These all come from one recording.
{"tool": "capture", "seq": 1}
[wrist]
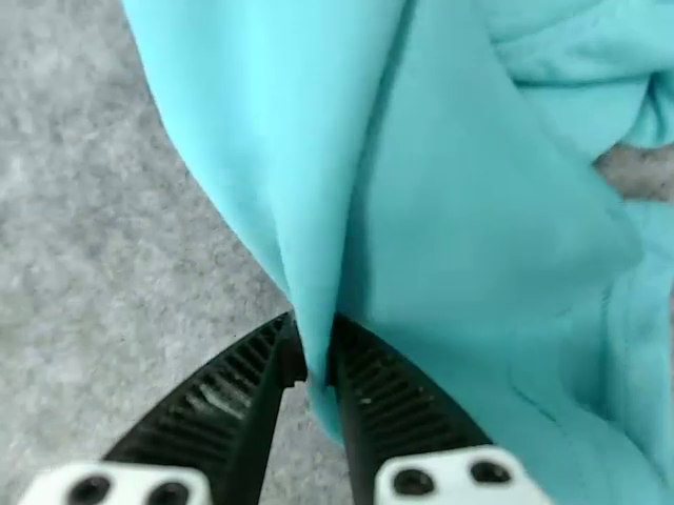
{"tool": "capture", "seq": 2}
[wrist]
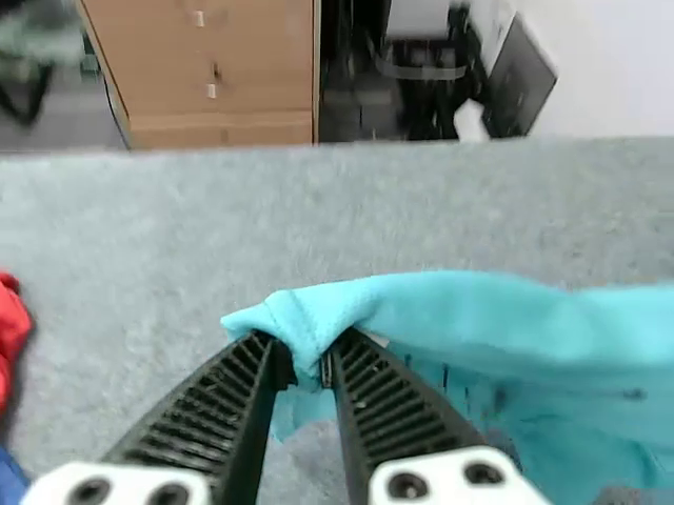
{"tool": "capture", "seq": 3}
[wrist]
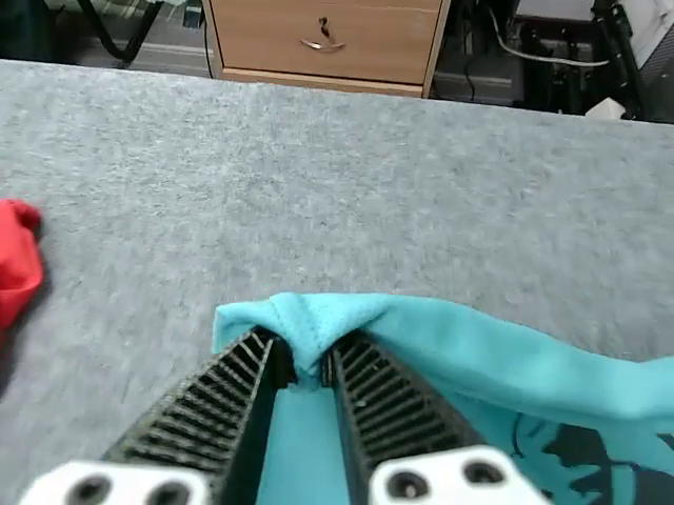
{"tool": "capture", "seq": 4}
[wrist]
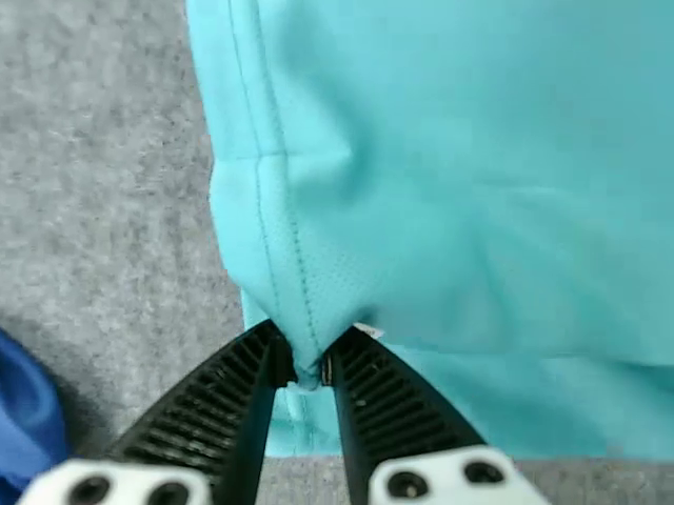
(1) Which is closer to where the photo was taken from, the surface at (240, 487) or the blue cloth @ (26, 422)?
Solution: The surface at (240, 487) is closest.
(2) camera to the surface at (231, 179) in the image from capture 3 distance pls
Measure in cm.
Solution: The surface at (231, 179) in the image from capture 3 sits about 35.8 centimetres away.
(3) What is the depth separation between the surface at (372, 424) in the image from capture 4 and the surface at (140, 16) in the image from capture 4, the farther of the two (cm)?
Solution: The surface at (140, 16) in the image from capture 4 is 6.2 centimetres farther back.
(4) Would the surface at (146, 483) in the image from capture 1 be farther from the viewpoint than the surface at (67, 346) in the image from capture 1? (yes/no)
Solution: No.
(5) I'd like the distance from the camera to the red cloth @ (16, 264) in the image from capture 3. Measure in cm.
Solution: I'd say 31.7 centimetres.
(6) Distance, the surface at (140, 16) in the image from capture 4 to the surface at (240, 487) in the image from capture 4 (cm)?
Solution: I'd say 13.8 centimetres.
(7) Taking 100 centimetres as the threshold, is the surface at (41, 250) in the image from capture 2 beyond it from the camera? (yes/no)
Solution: No.
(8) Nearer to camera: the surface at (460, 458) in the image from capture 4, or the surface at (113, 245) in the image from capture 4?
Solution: That's the surface at (460, 458) in the image from capture 4.
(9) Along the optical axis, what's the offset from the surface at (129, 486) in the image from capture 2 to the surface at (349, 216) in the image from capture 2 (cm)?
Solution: by 45.7 centimetres
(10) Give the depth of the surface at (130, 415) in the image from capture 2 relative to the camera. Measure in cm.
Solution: About 40.9 centimetres from the camera.
